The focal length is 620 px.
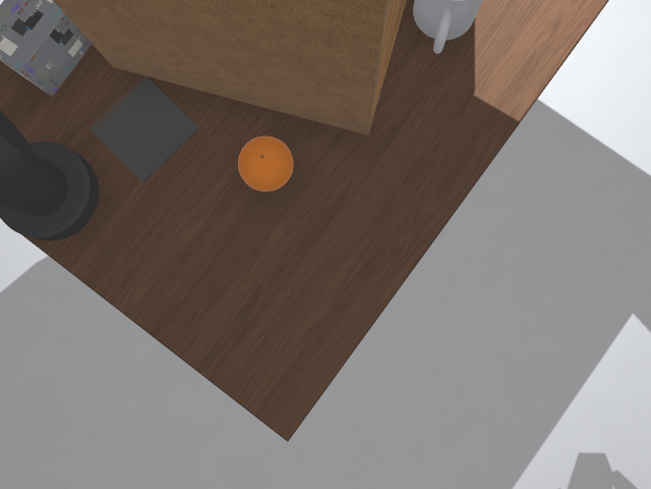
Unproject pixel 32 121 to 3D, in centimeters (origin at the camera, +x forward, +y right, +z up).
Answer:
(75.1, -35.3, 14.8)

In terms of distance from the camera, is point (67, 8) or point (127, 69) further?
point (127, 69)

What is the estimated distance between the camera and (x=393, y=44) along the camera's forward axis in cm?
74.4

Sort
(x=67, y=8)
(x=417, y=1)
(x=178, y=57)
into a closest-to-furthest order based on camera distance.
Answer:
(x=67, y=8) → (x=178, y=57) → (x=417, y=1)

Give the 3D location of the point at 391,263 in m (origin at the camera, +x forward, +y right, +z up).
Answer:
(0.717, 0.076, -0.022)

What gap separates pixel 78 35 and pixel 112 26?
0.431 feet

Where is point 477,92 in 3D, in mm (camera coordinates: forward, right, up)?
(739, 180, 180)

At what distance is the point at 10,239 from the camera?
1528 millimetres

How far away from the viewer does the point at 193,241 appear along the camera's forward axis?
28.62 inches

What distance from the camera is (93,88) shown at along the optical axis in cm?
75.3

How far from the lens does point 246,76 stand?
0.66m

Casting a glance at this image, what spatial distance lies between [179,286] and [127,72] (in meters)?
0.27

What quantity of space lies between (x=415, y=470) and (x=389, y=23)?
111.5 centimetres

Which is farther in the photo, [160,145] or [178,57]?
[160,145]

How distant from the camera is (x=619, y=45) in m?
1.54

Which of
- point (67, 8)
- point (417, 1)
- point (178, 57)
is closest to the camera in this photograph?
point (67, 8)

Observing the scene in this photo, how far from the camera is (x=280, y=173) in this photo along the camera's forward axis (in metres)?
0.69

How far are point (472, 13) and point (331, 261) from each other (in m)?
0.32

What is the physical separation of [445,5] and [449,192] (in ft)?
0.67

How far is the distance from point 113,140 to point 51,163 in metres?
0.08

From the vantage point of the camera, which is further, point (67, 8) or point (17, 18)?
point (17, 18)

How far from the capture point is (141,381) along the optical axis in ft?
4.85

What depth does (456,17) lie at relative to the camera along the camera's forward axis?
69.3cm
